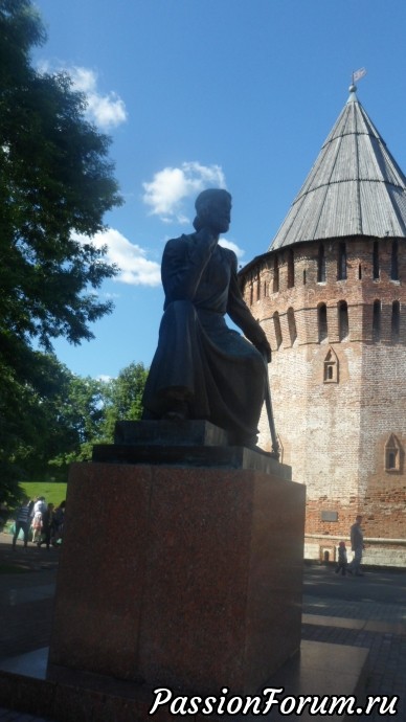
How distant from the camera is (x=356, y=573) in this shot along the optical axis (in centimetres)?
1842

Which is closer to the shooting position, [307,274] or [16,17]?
[16,17]

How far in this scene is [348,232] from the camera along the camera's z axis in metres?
26.7

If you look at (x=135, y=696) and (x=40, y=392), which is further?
(x=40, y=392)

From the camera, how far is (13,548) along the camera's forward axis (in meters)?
16.8

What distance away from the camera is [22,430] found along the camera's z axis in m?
12.1

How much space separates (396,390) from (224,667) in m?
23.1

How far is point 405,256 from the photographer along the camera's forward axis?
26.4 meters

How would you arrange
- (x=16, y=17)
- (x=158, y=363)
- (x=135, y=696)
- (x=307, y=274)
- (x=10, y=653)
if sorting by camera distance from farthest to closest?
(x=307, y=274) > (x=16, y=17) > (x=10, y=653) > (x=158, y=363) > (x=135, y=696)

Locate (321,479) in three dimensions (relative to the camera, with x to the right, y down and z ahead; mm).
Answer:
(4691, 4691, 24547)

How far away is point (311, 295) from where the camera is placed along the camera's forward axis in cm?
2681

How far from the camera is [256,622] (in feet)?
10.3

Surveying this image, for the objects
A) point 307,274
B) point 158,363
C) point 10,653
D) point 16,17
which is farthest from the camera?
point 307,274

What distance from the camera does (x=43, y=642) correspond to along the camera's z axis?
5.00 metres

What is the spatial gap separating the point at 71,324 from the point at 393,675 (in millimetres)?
9582

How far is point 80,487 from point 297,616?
182cm

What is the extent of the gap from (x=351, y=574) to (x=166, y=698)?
1689cm

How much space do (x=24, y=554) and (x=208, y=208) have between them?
13.7 meters

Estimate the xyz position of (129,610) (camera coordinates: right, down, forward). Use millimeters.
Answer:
(-379, 1281, 3189)

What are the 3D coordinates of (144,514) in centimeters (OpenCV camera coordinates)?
(-31, 81, 329)

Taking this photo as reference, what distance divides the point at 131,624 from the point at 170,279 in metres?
2.08

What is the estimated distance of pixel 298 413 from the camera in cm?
2595

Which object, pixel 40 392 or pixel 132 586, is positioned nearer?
pixel 132 586
